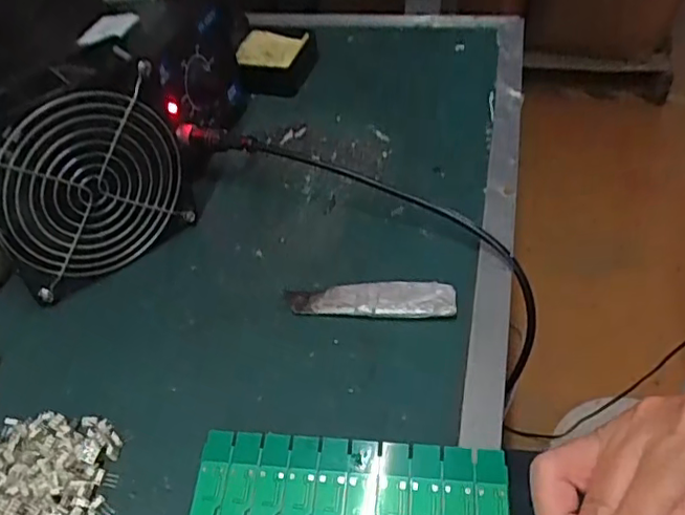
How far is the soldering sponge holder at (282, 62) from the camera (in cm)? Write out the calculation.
Edges: (235, 57), (318, 57)
True size: about 7.1 cm
Size in pixels = 318 - 235 = 83 px
Focal length: about 610 px
Depth = focal length * true size / size in pixels = 610 * 7.1 / 83 = 52.2 cm
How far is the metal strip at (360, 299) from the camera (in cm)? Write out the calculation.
Edges: (286, 299), (456, 299)
True size: about 9.9 cm
Size in pixels = 456 - 286 = 170 px
Depth = focal length * true size / size in pixels = 610 * 9.9 / 170 = 35.5 cm
